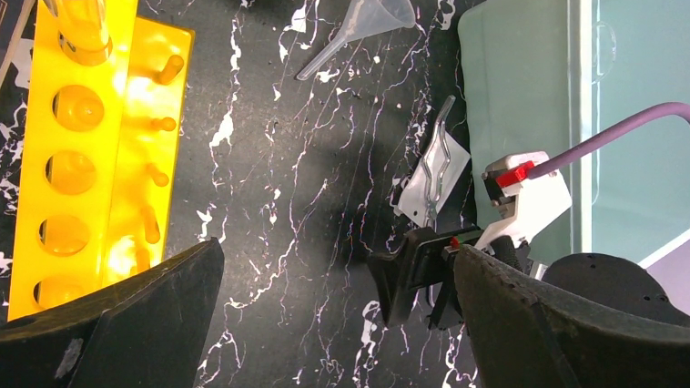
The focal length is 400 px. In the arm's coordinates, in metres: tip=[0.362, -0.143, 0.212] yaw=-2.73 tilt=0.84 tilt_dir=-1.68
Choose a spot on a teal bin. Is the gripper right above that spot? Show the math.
Teal bin: pixel (583, 53)
Going straight down, the gripper lands at: (221, 189)
Gap right in the image ≈ 0.220 m
Gap up in the image ≈ 0.100 m
Image right, in the arm's axes = (cos(yaw), sin(yaw)) = (cos(-2.73), sin(-2.73)) = (-0.916, -0.400)
Image up, in the arm's axes = (-sin(yaw), cos(yaw)) = (0.400, -0.916)
Move = gap right × image right + gap up × image up = 0.220 × (-0.916, -0.400) + 0.100 × (0.400, -0.916) = (-0.162, -0.180) m
Target = tip + move = (0.362, -0.143) + (-0.162, -0.180) = (0.200, -0.323) m
Length of the move = √((-0.162)² + (-0.180)²) = 0.242 m
Lined up (within 0.02 m)? 0.242 ≥ 0.02, so no
